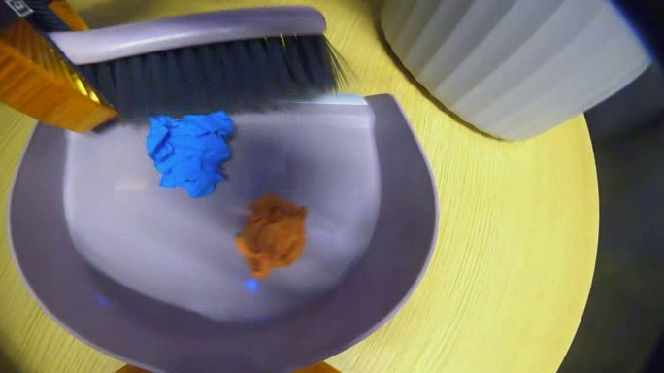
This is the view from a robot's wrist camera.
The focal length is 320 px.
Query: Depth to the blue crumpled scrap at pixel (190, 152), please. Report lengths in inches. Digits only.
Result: 5.9
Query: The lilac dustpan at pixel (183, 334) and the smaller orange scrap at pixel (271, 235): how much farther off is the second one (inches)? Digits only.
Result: 1.5
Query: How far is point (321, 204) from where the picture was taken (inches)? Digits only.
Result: 6.6
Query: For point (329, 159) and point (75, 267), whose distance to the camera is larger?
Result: point (329, 159)
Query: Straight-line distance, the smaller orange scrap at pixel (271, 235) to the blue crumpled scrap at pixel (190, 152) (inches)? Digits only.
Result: 2.6
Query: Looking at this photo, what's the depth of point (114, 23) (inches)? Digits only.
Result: 7.8
